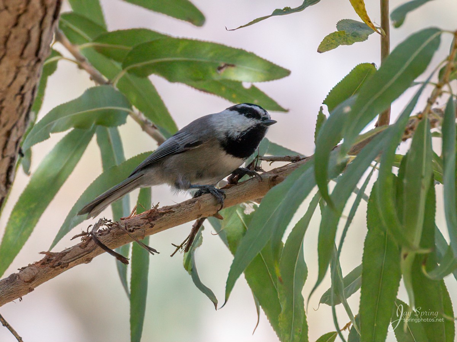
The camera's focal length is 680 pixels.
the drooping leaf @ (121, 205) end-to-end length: 0.105 meters.
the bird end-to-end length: 0.130 meters.
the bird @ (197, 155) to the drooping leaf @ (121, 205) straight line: 0.055 meters.
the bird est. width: 0.053 meters.
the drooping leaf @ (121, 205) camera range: 0.410 meters.
